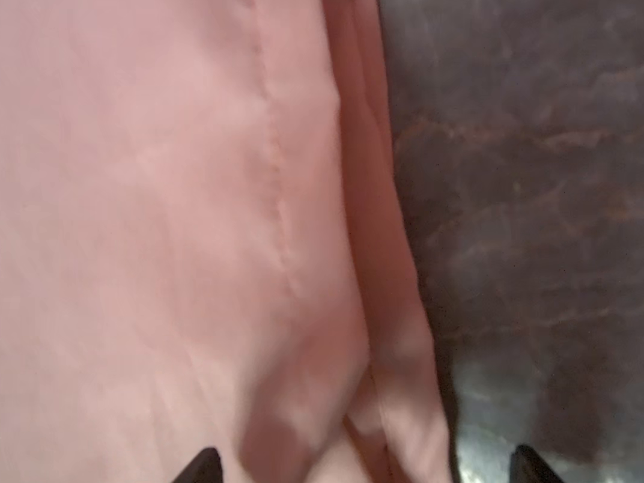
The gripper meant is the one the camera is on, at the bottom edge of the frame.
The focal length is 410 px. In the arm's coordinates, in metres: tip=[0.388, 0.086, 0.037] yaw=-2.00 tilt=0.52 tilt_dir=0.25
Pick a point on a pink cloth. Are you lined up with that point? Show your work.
Pink cloth: pixel (104, 270)
Spot straight below the gripper: (374, 440)
Offset right in the image ≈ -0.072 m
Offset up in the image ≈ 0.043 m
Image right, in the arm's axes = (cos(yaw), sin(yaw)) = (cos(-2.00), sin(-2.00)) = (-0.416, -0.909)
Image up, in the arm's axes = (-sin(yaw), cos(yaw)) = (0.909, -0.416)
Move = offset right × image right + offset up × image up = -0.072 × (-0.416, -0.909) + 0.043 × (0.909, -0.416) = (0.069, 0.048) m
Target = tip + move = (0.388, 0.086) + (0.069, 0.048) = (0.457, 0.134) m
Distance to move = √(0.069² + 0.048²) = 0.084 m
Lined up (within 0.02 m)? 0.084 ≥ 0.02, so no
